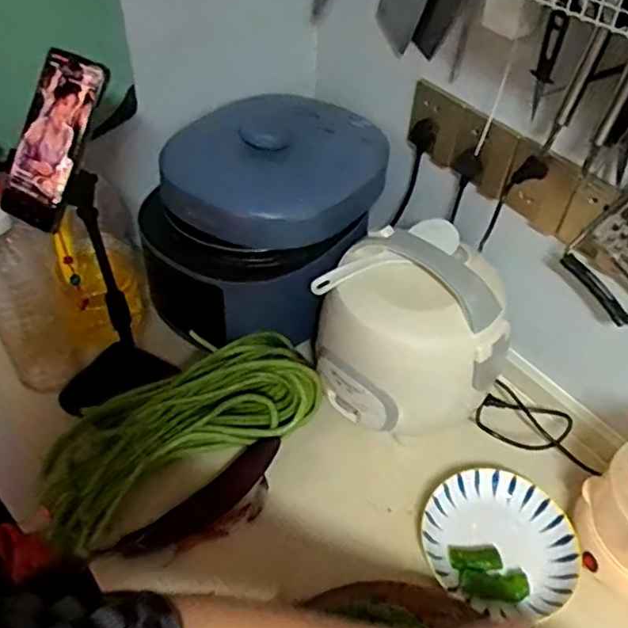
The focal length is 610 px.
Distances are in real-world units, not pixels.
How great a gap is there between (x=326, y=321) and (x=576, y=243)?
304mm

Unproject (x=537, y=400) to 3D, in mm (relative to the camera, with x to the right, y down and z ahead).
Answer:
(306, 118, 830)

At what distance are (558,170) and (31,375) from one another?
0.72 metres

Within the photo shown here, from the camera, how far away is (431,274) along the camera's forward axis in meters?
0.72

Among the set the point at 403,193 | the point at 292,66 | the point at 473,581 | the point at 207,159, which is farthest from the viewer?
the point at 292,66

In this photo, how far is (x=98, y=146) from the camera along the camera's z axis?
80.7 cm

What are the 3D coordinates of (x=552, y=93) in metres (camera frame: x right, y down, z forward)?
(0.249, -0.230, 0.624)

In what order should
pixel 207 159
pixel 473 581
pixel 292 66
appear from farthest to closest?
pixel 292 66, pixel 207 159, pixel 473 581

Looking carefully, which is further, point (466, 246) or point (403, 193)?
point (403, 193)

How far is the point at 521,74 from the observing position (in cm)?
64.6

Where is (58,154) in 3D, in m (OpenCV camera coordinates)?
(-0.236, -0.148, 0.567)

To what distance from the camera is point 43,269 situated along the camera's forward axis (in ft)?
2.45

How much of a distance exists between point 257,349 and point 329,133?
0.29 meters

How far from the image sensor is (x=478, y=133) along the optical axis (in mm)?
737

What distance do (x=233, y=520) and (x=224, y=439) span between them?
9.7 centimetres

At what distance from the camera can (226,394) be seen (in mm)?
755

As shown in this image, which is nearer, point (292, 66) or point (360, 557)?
point (360, 557)

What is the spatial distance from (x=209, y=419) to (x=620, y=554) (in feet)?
1.60

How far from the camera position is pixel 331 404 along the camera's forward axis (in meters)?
0.77

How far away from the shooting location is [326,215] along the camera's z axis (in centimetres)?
74.7

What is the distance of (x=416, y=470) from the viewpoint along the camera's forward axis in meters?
0.75

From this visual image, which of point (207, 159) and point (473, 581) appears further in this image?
point (207, 159)

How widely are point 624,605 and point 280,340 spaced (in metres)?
0.49
